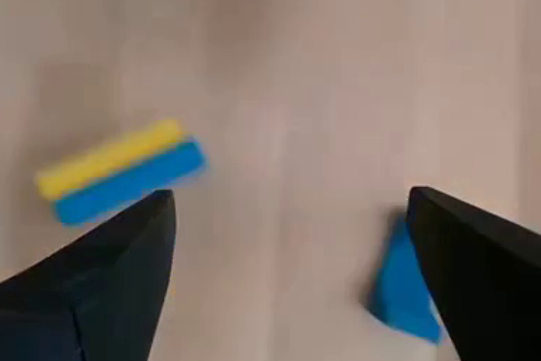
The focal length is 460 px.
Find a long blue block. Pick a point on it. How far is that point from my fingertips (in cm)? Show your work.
Where the fingertips would meet: at (285, 217), depth: about 10.9 cm
Long blue block: at (124, 187), depth: about 22.6 cm
Forward = object depth - fingertip depth = 22.6 - 10.9 = 11.7 cm
Right of the fingertips: about -6.7 cm
Down from the fingertips: about 0.6 cm
Distance = sqrt(forward^2 + right^2 + down^2) = sqrt(11.7^2 + (-6.7)^2 + 0.6^2) = 13.5 cm
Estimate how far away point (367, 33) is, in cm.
27.3
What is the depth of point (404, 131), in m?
0.268
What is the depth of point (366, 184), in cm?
26.3
